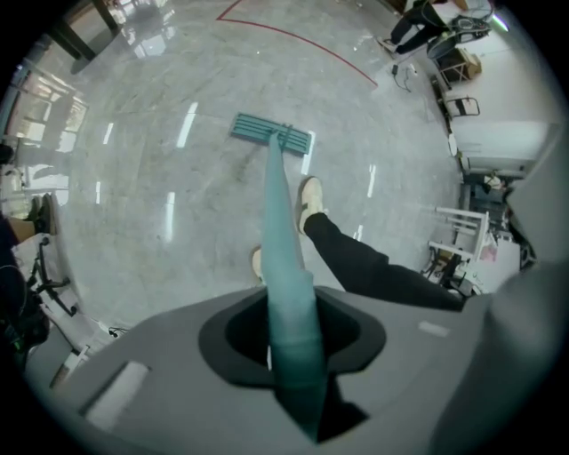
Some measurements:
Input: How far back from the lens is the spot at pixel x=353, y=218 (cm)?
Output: 72.0 cm.
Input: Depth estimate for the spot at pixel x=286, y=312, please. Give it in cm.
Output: 8.9 cm.
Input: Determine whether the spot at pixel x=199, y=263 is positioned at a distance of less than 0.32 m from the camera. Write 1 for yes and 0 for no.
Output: 0
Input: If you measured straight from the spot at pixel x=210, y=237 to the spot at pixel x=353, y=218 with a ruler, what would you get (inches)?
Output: 29.1 in.
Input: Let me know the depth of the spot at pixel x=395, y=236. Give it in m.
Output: 0.915 m.
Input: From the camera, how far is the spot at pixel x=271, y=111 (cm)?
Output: 47.3 cm.
